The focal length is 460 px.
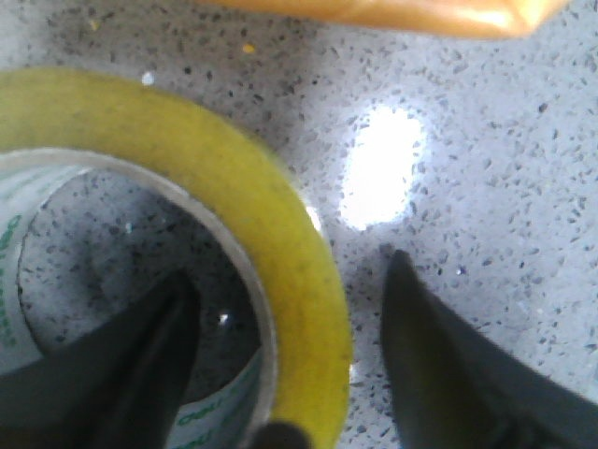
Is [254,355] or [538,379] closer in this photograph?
[538,379]

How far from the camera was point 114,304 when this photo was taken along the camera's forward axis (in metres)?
0.139

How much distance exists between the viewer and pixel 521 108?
5.17 inches

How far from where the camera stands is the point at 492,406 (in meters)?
0.067

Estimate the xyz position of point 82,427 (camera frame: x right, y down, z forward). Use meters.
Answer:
(-0.030, 0.031, 0.063)

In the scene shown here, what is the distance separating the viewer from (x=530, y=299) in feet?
0.450

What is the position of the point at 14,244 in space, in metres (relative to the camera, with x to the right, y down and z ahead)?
(-0.084, 0.012, 0.136)

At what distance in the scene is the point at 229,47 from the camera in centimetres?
13.0

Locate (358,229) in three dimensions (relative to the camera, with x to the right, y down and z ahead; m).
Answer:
(0.017, 0.008, 0.135)

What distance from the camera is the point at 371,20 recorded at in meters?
0.066

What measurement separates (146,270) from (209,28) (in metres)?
0.073

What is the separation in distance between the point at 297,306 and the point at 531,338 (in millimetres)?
88

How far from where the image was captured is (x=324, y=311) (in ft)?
0.290

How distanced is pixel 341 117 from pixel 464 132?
0.117 feet

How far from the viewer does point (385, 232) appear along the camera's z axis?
0.135m

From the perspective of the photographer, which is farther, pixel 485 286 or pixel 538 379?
pixel 485 286

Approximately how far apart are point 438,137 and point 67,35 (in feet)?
0.357

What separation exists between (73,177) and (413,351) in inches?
4.12

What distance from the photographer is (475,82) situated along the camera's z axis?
0.429ft

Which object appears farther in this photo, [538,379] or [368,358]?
[368,358]
